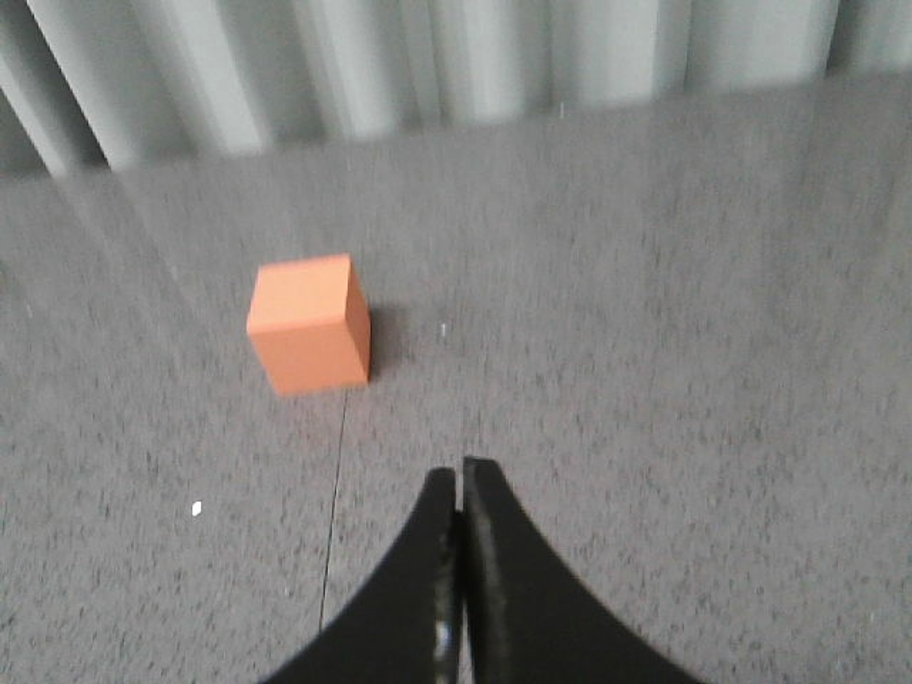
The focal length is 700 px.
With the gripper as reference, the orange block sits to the left.
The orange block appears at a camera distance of 41.7 cm.
